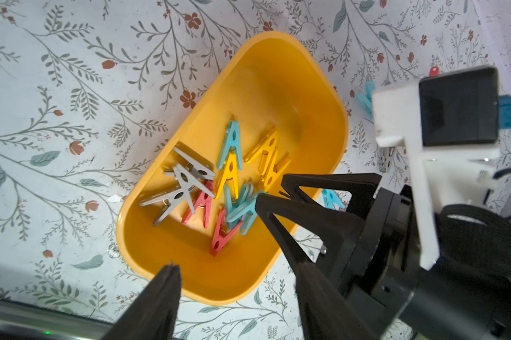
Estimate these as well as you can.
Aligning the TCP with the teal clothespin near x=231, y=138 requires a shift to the left.
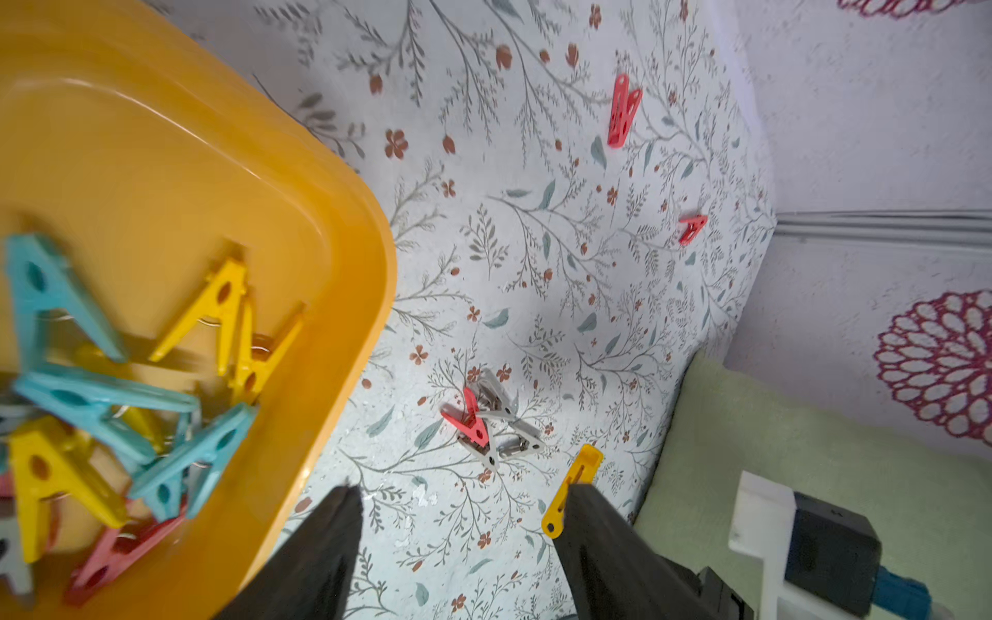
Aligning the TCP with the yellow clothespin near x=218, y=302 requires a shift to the left.
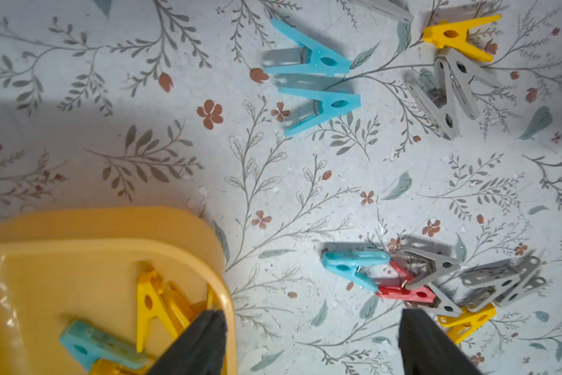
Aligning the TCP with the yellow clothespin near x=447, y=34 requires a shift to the right.
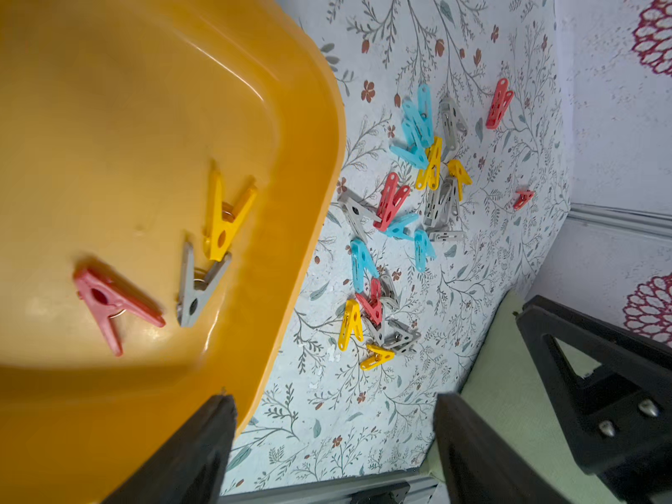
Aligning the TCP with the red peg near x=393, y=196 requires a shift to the right.
